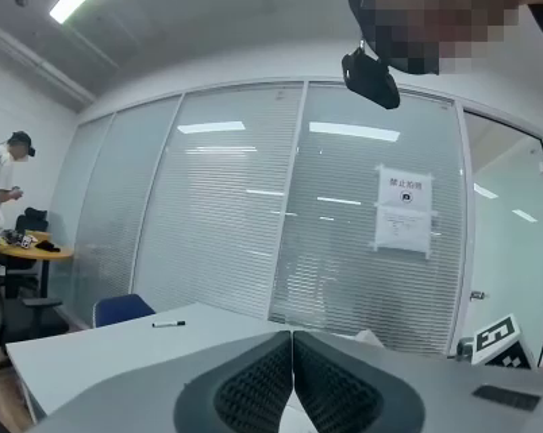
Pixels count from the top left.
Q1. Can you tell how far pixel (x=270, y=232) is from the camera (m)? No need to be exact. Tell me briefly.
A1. In camera coordinates, pixel (x=270, y=232) has a depth of 1.17 m.

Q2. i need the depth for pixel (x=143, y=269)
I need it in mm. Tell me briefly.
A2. From the lens, pixel (x=143, y=269) is about 1391 mm away.

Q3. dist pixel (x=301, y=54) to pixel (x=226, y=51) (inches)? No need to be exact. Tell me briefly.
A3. The distance of pixel (x=301, y=54) from pixel (x=226, y=51) is about 30 in.

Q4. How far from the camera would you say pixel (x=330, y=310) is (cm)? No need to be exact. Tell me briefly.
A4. Pixel (x=330, y=310) lies at roughly 99 cm from the camera.

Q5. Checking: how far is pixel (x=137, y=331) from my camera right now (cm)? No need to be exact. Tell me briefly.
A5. From the viewpoint of this photo, pixel (x=137, y=331) is 64 cm away.

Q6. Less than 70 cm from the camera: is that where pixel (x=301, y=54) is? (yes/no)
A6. no

